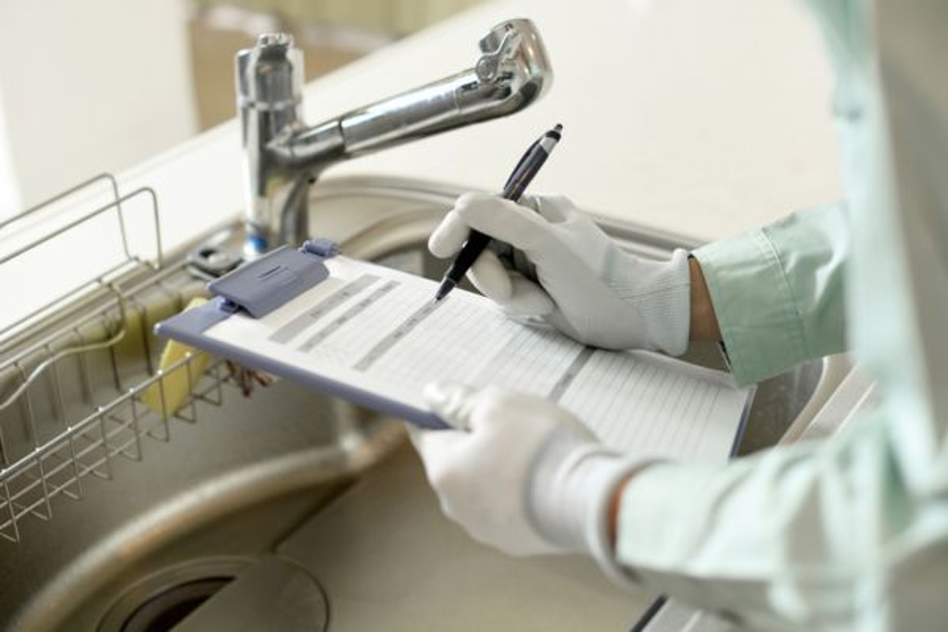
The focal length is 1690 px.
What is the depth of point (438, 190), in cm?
127.4
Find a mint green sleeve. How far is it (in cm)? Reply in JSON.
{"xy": [779, 291], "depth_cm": 98.1}
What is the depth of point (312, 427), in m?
1.20
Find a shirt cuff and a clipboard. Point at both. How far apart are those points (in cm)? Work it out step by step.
Shirt cuff: pixel (752, 305), depth ≈ 99.4 cm
Clipboard: pixel (446, 349), depth ≈ 94.4 cm
Gap in the image plane ≈ 18.1 cm
Depth gap = 99.4 − 94.4 = 5.0 cm
Distance = √(gap in the image plane² + depth gap²) = √(18.1² + 5.0²) = 18.8 cm
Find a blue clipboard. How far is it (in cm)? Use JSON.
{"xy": [263, 300], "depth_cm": 95.0}
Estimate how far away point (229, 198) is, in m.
1.25
